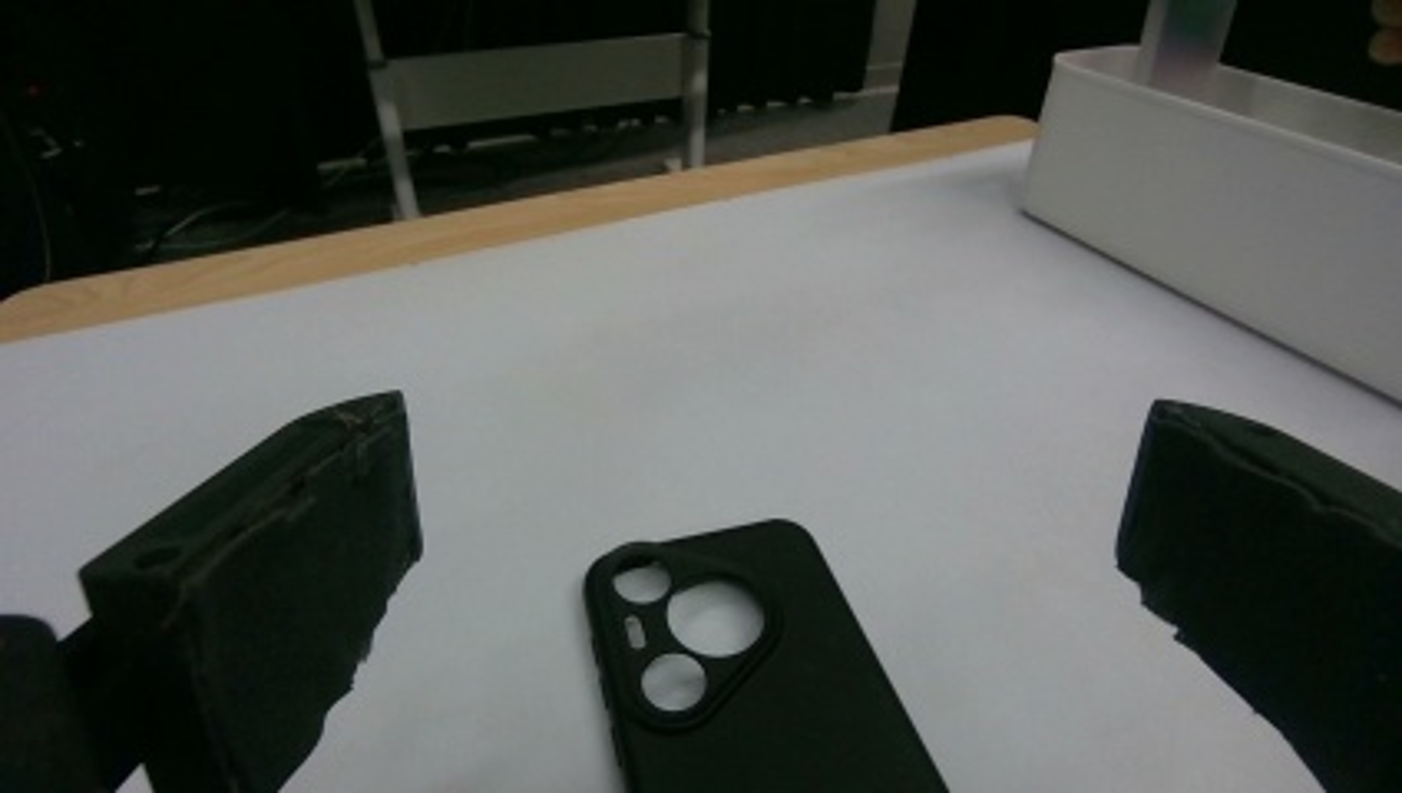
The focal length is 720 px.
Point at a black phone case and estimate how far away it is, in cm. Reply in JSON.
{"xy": [778, 695], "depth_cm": 19.0}
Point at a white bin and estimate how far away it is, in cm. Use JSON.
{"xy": [1228, 216], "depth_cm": 35.7}
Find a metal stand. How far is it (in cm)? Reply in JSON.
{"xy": [534, 74], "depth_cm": 161.6}
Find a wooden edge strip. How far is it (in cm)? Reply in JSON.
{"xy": [500, 216], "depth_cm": 46.9}
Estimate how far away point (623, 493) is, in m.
0.26
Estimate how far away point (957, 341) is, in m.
0.35
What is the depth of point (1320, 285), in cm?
33.2
